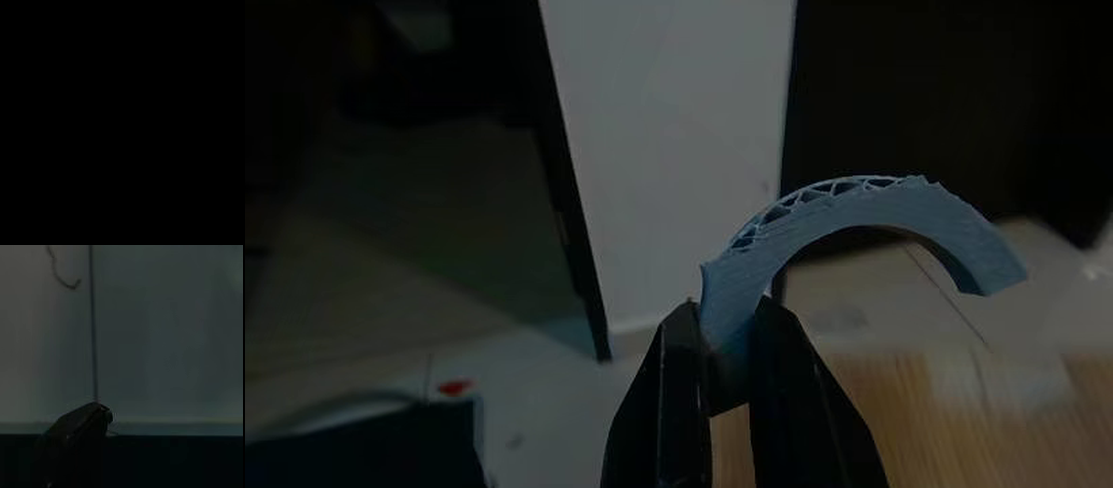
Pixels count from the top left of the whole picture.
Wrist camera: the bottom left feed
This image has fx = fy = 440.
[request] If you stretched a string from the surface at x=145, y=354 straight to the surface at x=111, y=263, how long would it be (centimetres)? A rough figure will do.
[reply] approx 14 centimetres
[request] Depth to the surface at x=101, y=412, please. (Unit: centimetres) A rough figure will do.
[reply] About 11 centimetres.
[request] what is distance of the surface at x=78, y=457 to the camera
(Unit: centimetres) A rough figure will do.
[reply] Maybe 9 centimetres.
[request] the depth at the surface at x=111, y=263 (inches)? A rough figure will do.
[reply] About 25 inches.
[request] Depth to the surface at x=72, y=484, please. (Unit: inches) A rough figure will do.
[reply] About 3 inches.
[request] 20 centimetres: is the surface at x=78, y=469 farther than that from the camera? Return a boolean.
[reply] false
